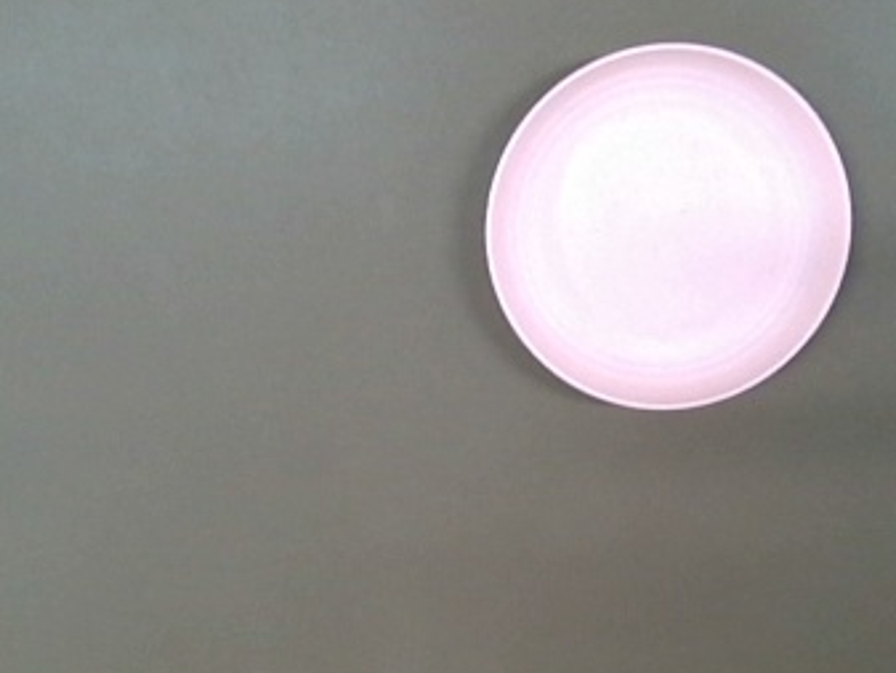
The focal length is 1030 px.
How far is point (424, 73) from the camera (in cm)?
57.1
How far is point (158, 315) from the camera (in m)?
0.604
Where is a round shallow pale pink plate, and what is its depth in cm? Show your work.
Position in the image: (668, 195)
Endpoints: (668, 43), (668, 408)
Span in the image = 408 - 43 = 365 px
Real span ≈ 19.8 cm
Depth = focal length × real span / span in the image = 1030 × 19.8 / 365 = 55.9 cm
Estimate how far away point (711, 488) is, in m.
0.618
